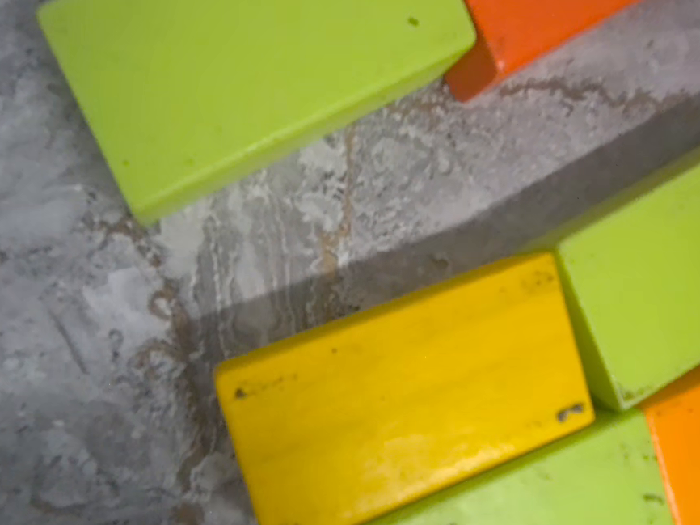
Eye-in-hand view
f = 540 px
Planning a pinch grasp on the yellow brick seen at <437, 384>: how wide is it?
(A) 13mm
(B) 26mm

B

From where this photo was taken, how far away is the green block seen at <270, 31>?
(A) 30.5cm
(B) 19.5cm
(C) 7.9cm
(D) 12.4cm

C

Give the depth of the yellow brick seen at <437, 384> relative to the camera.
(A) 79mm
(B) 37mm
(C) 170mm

A

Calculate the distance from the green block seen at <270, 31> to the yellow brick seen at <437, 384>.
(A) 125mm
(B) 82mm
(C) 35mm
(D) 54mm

D

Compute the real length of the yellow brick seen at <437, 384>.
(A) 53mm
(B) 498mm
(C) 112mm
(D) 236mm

A

